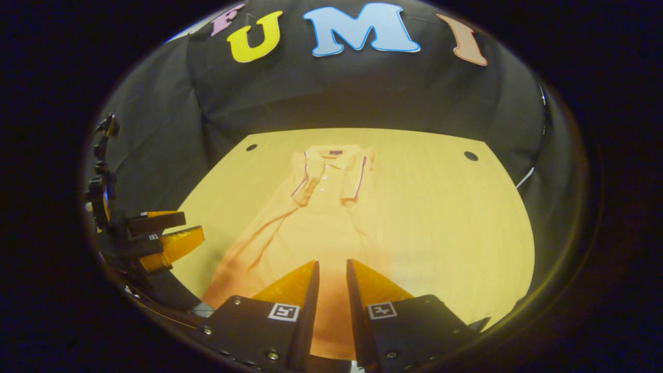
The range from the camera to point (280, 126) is 709mm.
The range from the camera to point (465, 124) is 434mm.
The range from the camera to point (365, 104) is 525mm.
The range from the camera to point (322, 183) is 405mm.
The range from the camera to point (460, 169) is 365mm.
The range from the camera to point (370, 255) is 247mm.
